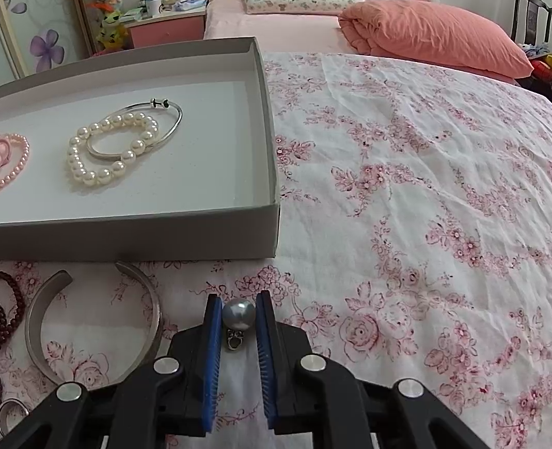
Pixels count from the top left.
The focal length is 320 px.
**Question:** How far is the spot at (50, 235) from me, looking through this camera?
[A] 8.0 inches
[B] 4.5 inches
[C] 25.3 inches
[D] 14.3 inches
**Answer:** B

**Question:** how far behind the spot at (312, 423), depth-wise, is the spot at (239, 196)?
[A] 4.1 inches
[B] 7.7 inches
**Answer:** A

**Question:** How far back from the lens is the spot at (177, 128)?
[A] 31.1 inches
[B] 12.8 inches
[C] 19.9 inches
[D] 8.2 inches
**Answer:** D

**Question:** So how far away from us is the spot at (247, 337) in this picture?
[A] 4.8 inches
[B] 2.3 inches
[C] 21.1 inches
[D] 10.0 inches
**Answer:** A

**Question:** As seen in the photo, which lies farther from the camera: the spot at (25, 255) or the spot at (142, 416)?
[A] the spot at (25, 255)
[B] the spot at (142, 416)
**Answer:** A

